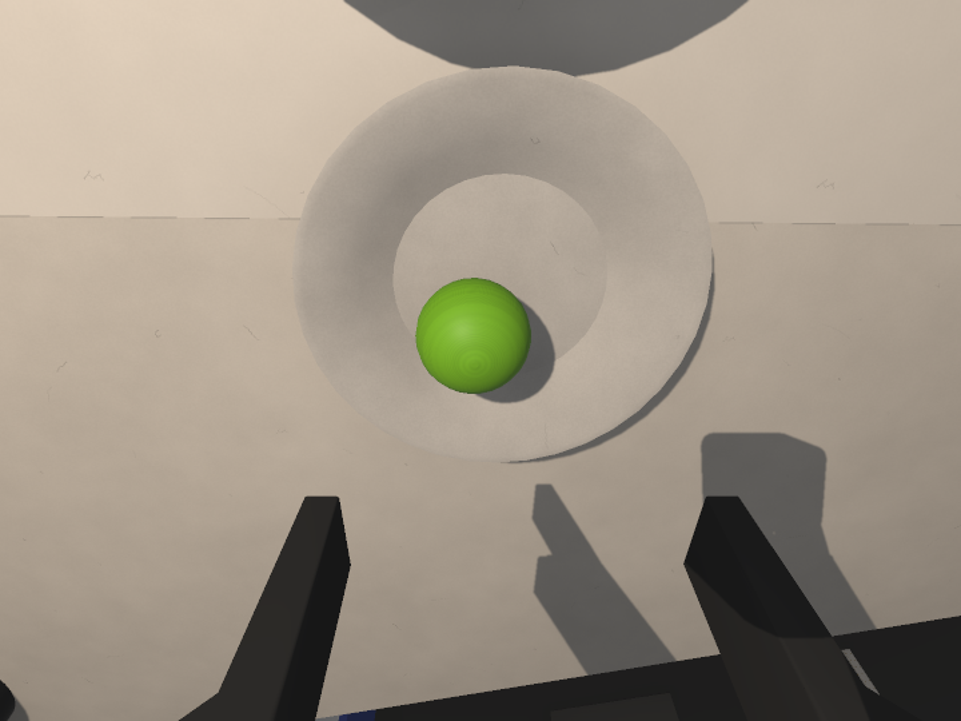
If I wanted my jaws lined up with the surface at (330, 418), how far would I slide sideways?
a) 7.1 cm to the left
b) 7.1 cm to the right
a) 7.1 cm to the left
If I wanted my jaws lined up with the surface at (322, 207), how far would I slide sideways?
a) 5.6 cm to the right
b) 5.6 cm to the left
b) 5.6 cm to the left
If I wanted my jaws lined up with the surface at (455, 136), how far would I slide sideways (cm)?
1.4 cm to the left
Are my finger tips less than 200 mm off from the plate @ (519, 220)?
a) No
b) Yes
b) Yes
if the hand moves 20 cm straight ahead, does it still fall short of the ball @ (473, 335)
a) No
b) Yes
a) No
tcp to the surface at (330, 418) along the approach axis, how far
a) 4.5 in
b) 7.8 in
a) 4.5 in
